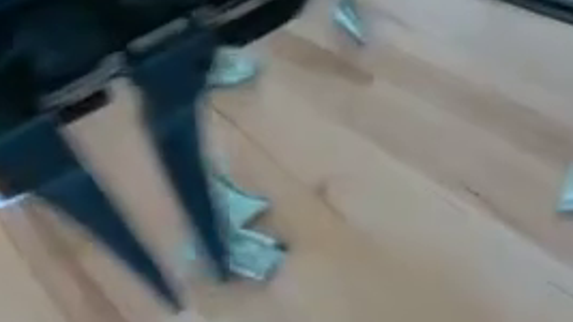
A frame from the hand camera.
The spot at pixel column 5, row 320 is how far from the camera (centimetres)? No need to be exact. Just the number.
35
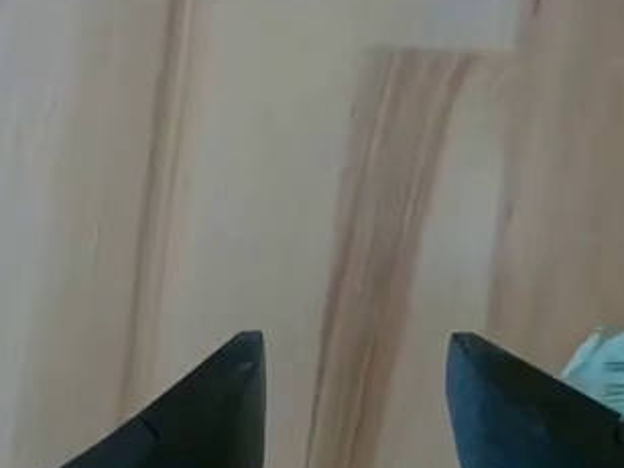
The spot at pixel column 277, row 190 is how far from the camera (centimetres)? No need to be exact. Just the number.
19
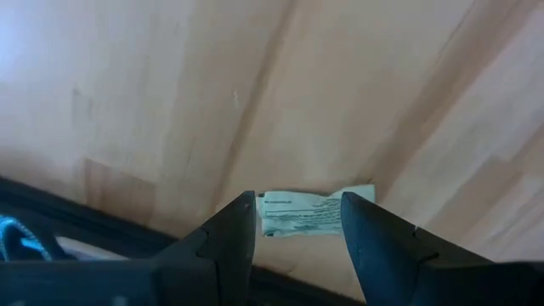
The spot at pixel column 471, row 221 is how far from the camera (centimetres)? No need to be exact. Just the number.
13
